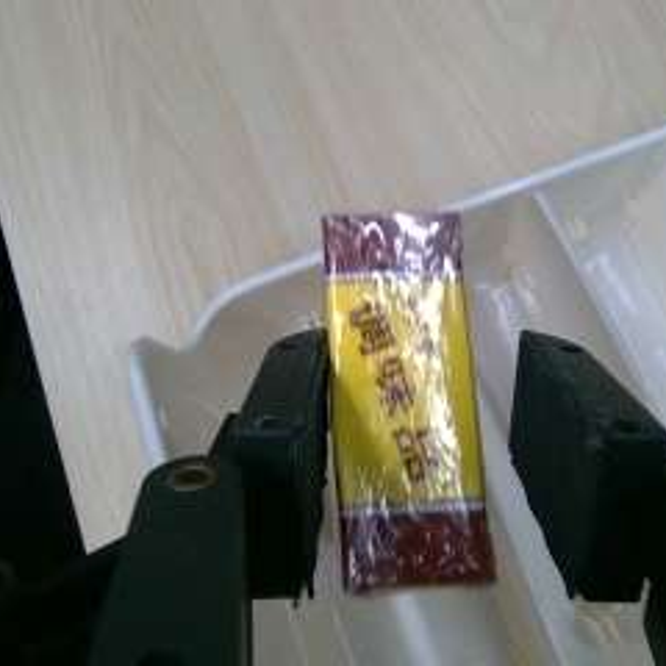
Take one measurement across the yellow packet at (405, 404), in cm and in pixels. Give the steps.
Physical size ≈ 6.1 cm
Opposite edges: (392, 215), (419, 586)
Size in the image = √((419 - 392)² + (586 - 215)²) = 372 px
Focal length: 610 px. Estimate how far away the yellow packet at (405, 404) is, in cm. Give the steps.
Depth = focal length · physical size / size in the image = 610 · 6.1 / 372 = 10.0 cm
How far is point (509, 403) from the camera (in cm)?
21.6
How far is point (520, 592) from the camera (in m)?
0.200
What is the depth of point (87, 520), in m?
0.209
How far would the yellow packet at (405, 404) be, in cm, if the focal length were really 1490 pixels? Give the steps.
Depth = focal length · physical size / size in the image = 1490 · 6.1 / 372 = 24.4 cm
